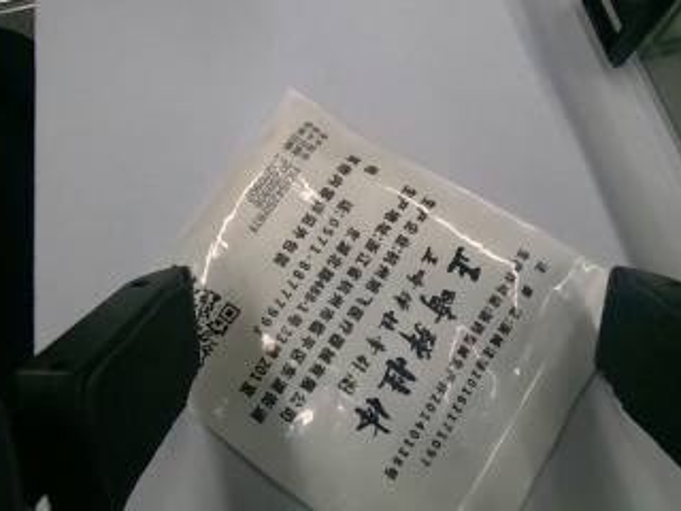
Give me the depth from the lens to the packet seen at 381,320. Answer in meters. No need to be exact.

From the lens, the packet seen at 381,320 is about 0.10m away.

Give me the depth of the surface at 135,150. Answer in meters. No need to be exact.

From the lens, the surface at 135,150 is about 0.12m away.

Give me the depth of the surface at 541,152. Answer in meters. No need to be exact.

From the lens, the surface at 541,152 is about 0.11m away.

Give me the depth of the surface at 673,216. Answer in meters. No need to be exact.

From the lens, the surface at 673,216 is about 0.11m away.

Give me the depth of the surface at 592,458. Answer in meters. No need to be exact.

From the lens, the surface at 592,458 is about 0.09m away.

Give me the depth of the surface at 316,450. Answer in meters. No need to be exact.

From the lens, the surface at 316,450 is about 0.10m away.

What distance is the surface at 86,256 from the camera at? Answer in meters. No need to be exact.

The distance from the camera to the surface at 86,256 is 0.12m.

